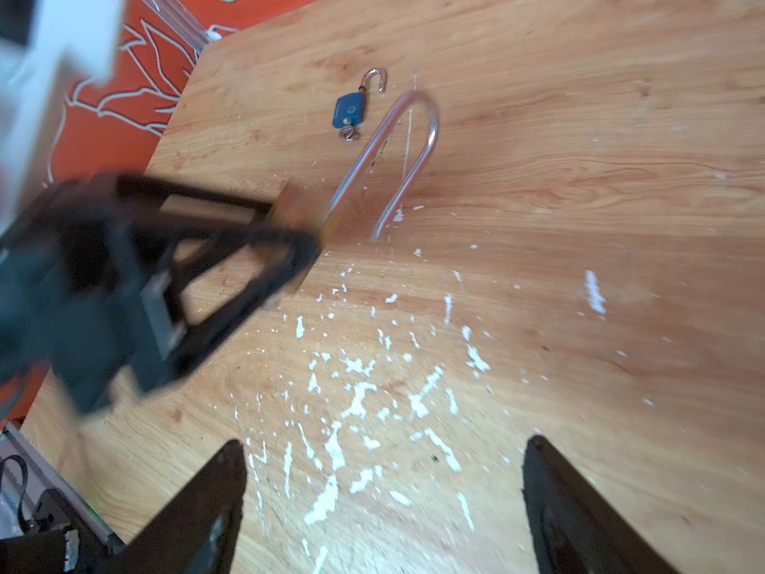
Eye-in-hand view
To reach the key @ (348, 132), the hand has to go left.
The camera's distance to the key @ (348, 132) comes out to 421 mm.
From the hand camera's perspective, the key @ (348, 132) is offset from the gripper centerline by 11 mm up.
